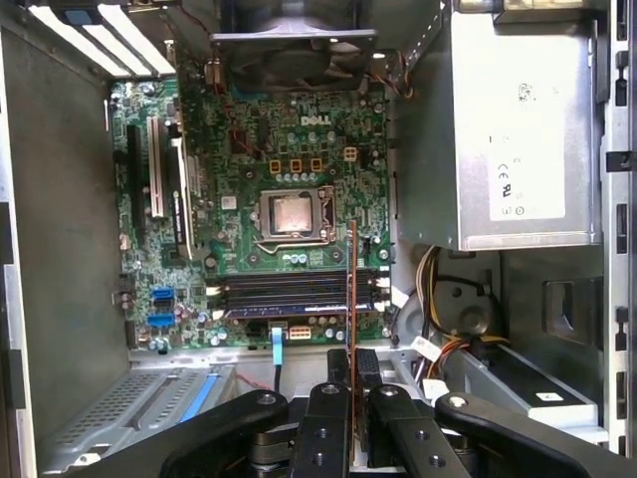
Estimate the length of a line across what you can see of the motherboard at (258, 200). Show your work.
True span ≈ 24.3 cm
Opposite edges: (119, 205), (387, 197)
Span in the image = √((387 - 119)² + (205 - 197)²) = 268 px
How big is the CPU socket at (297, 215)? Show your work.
True span ≈ 7.3 cm
Opposite edges: (252, 217), (333, 215)
Span in the image = √((333 - 252)² + (217 - 215)²) = 81 px
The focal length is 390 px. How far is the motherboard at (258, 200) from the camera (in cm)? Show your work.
Depth = focal length × true span / span in the image = 390 × 24.3 / 268 = 35.4 cm
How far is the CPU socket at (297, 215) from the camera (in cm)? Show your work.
Depth = focal length × true span / span in the image = 390 × 7.3 / 81 = 35.1 cm
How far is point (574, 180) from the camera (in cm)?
21.8
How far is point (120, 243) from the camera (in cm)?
35.2
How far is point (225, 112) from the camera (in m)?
0.351
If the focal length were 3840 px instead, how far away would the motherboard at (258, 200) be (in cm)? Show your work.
Depth = focal length × true span / span in the image = 3840 × 24.3 / 268 = 348.2 cm
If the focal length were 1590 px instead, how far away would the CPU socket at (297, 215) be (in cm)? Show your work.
Depth = focal length × true span / span in the image = 1590 × 7.3 / 81 = 143.3 cm
